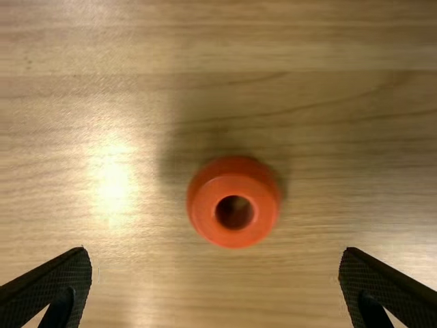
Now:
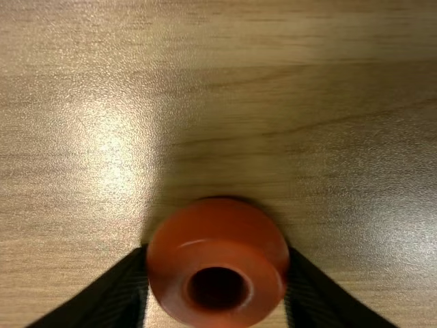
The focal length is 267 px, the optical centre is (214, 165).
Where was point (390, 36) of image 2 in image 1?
[333, 56]
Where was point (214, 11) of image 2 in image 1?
[232, 40]
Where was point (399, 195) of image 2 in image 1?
[348, 156]
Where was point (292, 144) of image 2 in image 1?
[278, 121]
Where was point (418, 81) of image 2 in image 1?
[351, 82]
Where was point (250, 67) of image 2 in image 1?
[252, 72]
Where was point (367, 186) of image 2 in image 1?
[327, 150]
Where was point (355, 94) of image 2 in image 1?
[315, 89]
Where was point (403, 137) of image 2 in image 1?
[346, 117]
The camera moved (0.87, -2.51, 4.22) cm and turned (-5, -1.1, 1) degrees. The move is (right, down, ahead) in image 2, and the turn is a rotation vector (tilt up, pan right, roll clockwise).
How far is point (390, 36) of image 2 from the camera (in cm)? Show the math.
Match in image 1: (333, 56)
Lens distortion: small
Without the rotation = (333, 56) rotated by (5, 1.1, -1) degrees = (342, 24)
Parallax in x = 342 − 390 = -48 px
Pixels from centre = 342 − 214 = 128 px
Depth = (focal length × move right − pixels from centre × move ahead) / parallax = (267 × 0.87 − 128 × 4.22) / (-48) = (232.29 − 540.16) / (-48) = -307.87 / (-48) = 6.4 cm
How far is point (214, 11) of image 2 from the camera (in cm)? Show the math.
Match in image 1: (232, 40)
Lens distortion: small
Without the rotation = (232, 40) rotated by (5, 1.1, -1) degrees = (236, 10)
Parallax in x = 236 − 214 = 22 px
Pixels from centre = 236 − 214 = 22 px
Depth = (focal length × move right − pixels from centre × move ahead) / parallax = (267 × 0.87 − 22 × 4.22) / 22 = (232.29 − 92.84) / 22 = 139.45 / 22 = 6.3 cm
